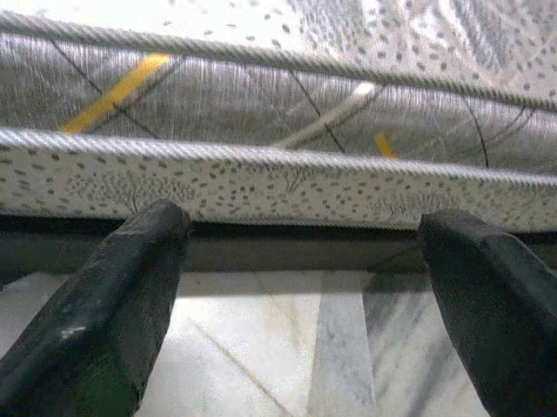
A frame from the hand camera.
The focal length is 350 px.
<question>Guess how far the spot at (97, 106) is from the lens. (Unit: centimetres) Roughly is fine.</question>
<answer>About 22 cm</answer>
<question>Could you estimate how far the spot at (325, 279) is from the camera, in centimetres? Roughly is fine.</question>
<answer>About 64 cm</answer>
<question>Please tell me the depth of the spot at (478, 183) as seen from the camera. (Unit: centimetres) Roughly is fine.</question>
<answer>About 34 cm</answer>
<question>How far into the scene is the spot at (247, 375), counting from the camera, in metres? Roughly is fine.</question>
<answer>About 0.54 m</answer>
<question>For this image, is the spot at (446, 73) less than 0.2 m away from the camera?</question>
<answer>Nope</answer>
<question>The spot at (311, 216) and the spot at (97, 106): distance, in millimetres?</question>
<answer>About 236 mm</answer>
